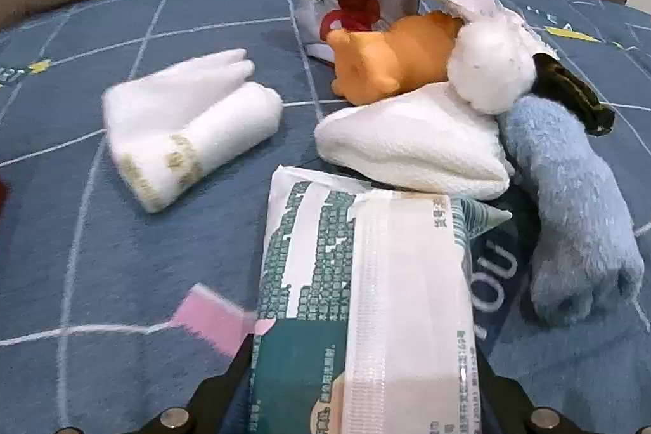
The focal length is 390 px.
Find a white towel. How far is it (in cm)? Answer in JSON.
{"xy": [427, 140], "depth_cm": 14.4}
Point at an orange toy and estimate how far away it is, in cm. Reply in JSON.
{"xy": [406, 57], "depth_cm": 19.0}
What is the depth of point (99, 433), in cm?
10.1
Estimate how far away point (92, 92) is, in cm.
21.1
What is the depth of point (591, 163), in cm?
13.3
